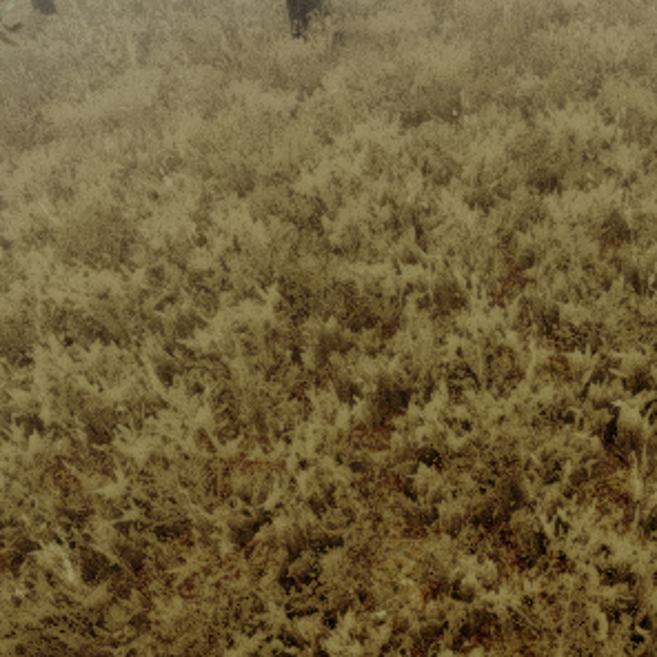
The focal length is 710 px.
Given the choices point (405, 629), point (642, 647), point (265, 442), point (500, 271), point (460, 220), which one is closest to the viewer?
point (642, 647)

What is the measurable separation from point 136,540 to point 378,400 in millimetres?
1490

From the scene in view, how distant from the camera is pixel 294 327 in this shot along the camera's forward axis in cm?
463

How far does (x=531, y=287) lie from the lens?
14.0 feet

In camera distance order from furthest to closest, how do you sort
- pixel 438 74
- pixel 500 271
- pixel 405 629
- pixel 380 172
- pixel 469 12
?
1. pixel 469 12
2. pixel 438 74
3. pixel 380 172
4. pixel 500 271
5. pixel 405 629

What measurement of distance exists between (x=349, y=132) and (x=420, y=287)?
2.35 metres

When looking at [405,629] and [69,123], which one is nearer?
[405,629]

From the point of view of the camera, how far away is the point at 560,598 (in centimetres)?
286

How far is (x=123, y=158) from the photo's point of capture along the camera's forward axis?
705 centimetres

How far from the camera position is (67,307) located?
4.98 metres

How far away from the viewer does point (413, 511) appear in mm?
3510

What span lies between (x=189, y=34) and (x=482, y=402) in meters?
6.78

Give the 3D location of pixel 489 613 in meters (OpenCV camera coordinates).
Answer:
(0.72, 1.27, 2.97)

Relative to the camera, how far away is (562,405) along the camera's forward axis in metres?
3.73

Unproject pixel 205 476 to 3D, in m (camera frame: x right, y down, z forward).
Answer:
(-0.60, 0.77, 3.70)

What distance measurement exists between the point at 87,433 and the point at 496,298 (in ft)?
8.84

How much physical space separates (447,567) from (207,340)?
6.27ft

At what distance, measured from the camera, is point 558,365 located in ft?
14.0

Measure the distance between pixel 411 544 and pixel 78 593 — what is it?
1.52 metres

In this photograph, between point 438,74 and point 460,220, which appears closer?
point 460,220

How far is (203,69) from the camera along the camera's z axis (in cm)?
762

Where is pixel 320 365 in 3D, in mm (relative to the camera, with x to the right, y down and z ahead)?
(-20, 253, 4627)
